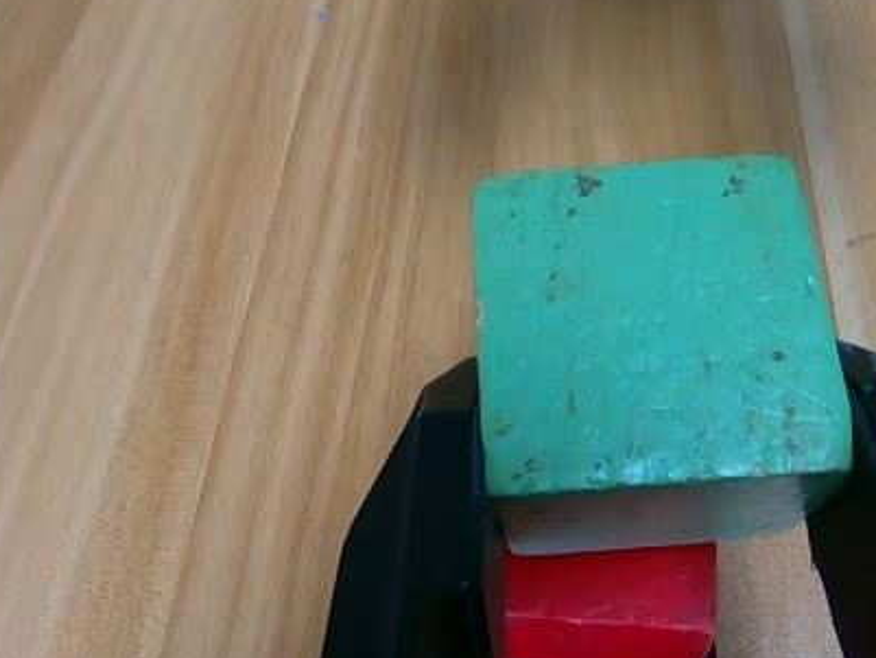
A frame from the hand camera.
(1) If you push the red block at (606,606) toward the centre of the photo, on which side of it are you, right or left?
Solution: right
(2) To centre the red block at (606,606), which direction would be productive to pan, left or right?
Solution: right
